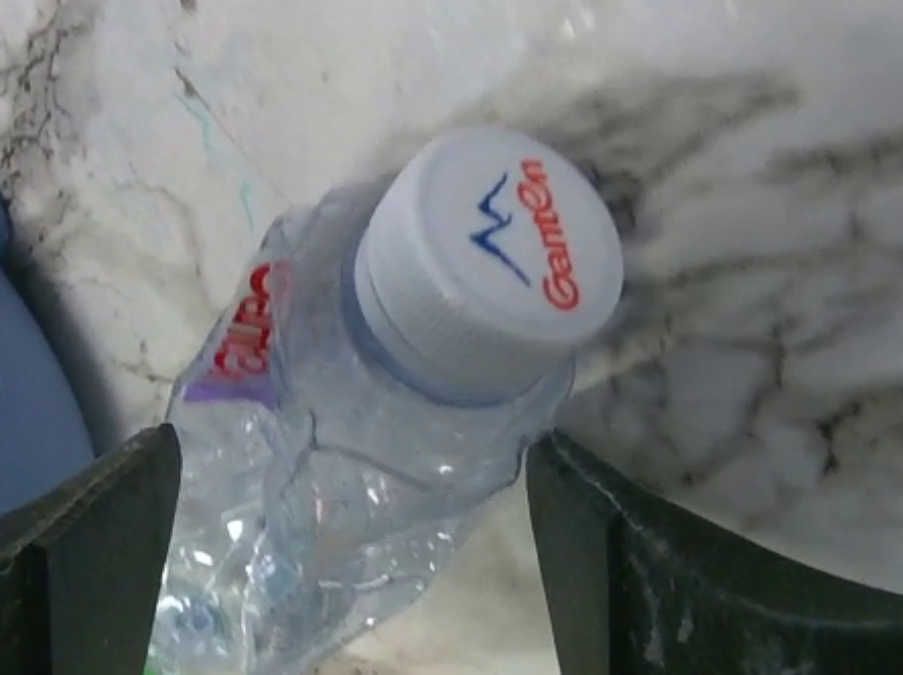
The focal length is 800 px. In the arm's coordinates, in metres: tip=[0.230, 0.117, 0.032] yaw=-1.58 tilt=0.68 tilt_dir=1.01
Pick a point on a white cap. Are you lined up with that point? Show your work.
White cap: pixel (490, 256)
Where the gripper would land if lowered vertically: (350, 446)
Offset right in the picture ≈ 0.031 m
Offset up in the picture ≈ 0.049 m
Picture right, in the arm's axes = (cos(yaw), sin(yaw)) = (cos(-1.58), sin(-1.58)) = (-0.009, -1.000)
Picture up, in the arm's axes = (-sin(yaw), cos(yaw)) = (1.000, -0.009)
Move = offset right · picture right + offset up · picture up = 0.031 · (-0.009, -1.000) + 0.049 · (1.000, -0.009) = (0.049, -0.031) m
Target = tip + move = (0.230, 0.117) + (0.049, -0.031) = (0.279, 0.086) m
Distance to move = √(0.049² + (-0.031)²) = 0.058 m
Lined up (within 0.02 m)? 0.058 ≥ 0.02, so no
